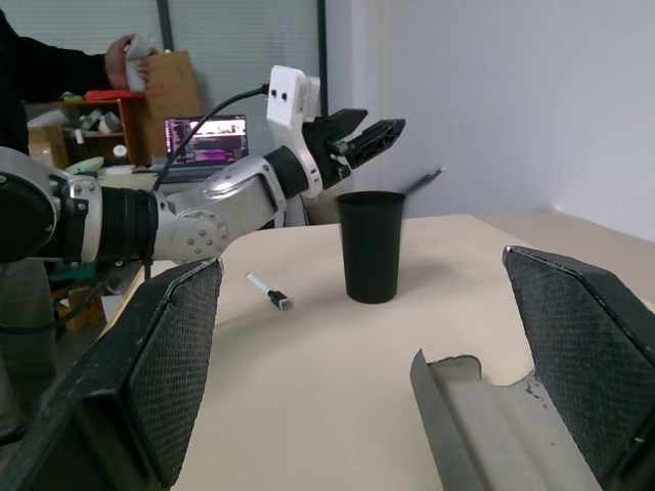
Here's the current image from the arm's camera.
pixel (x=393, y=316)-pixel (x=578, y=344) closer to camera	pixel (x=578, y=344)
estimated depth of the cup near (x=370, y=247) (cm)	43.1
larger camera distance pixel (x=600, y=446) or the white marker near (x=268, y=292)	white marker near (x=268, y=292)
pixel (x=525, y=439) z distance from camera (cm)	26.7
depth at pixel (x=315, y=171) (cm)	37.5
pixel (x=446, y=273) distance from lens (cm)	52.8
pixel (x=311, y=151) distance to camera (cm)	37.4
